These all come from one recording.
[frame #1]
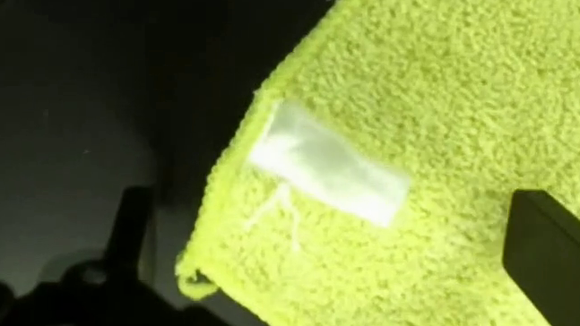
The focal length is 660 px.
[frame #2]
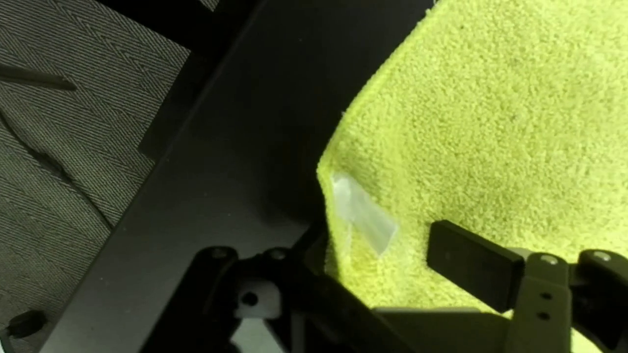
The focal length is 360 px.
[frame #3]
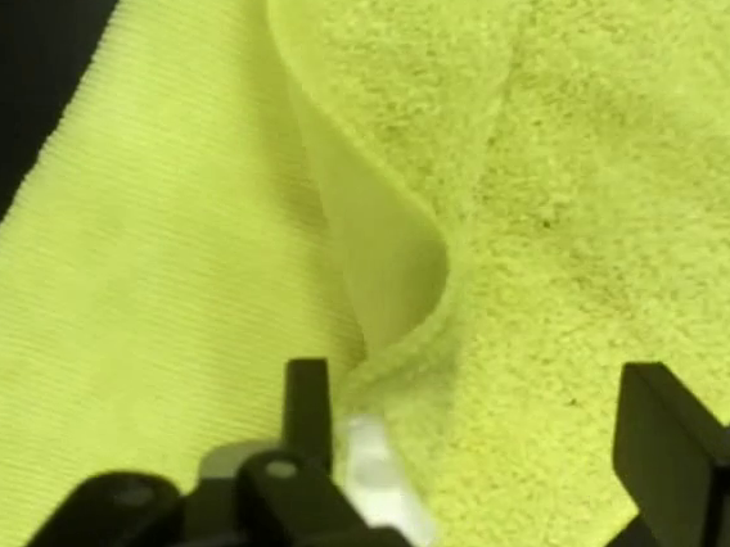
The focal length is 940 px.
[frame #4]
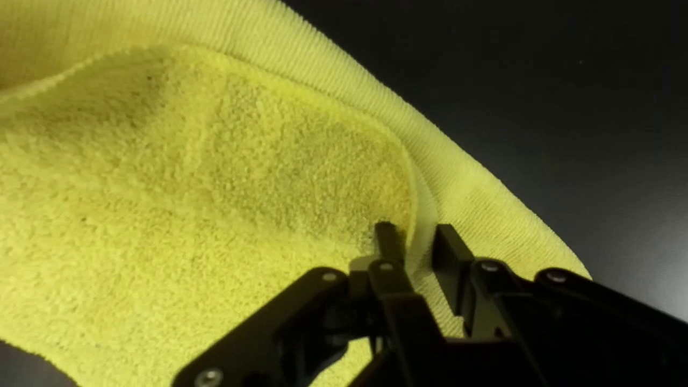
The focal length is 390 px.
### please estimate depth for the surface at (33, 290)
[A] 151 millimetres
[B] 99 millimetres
[A]

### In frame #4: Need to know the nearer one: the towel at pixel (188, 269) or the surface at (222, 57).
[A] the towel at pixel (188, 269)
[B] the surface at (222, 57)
[B]

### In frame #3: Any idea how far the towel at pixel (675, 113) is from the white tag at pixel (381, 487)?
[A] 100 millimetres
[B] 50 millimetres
[A]

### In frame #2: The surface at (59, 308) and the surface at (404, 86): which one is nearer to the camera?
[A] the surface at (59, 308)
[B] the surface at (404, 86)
[B]

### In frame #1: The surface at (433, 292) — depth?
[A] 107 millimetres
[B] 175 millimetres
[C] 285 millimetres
[B]

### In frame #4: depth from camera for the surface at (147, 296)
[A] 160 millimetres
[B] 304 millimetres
[A]

